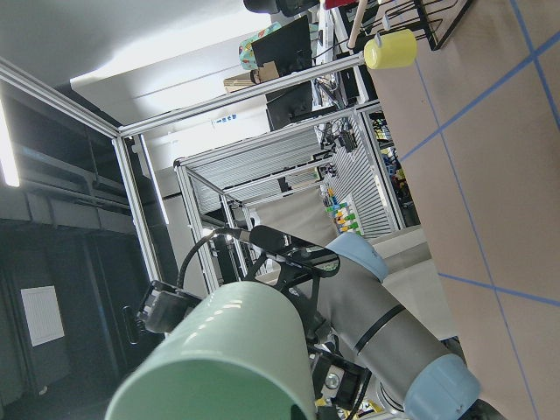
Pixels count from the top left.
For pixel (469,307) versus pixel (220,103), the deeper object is pixel (220,103).
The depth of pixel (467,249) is 41.3 inches.
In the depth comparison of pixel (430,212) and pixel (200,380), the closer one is pixel (200,380).
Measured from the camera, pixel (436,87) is 36.9 inches away.
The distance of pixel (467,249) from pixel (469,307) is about 8.9 inches.
